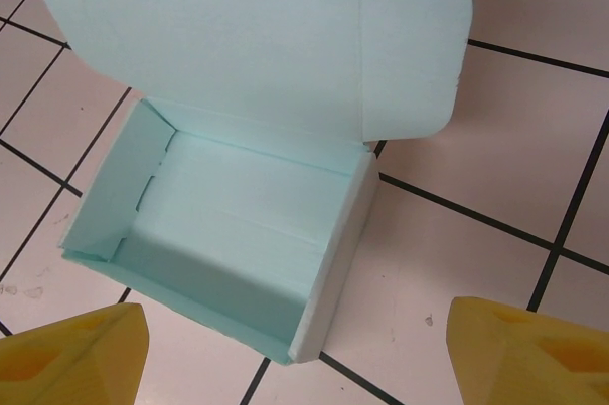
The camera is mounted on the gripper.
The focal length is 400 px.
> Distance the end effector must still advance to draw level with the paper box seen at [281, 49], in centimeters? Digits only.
9.9
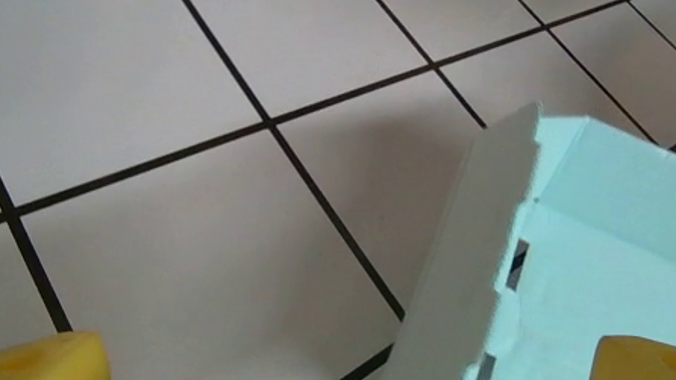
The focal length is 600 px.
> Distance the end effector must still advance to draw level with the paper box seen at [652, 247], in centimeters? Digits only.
12.8
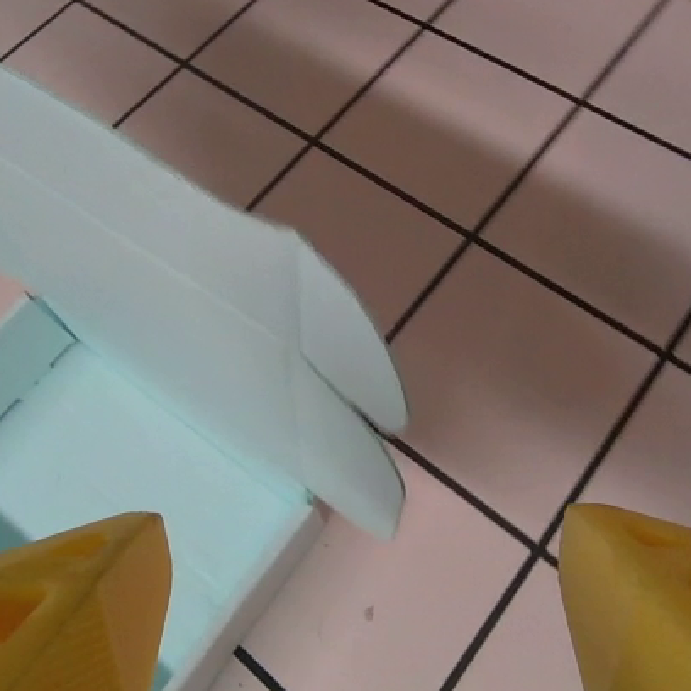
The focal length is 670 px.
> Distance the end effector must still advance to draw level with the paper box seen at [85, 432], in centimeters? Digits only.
16.9
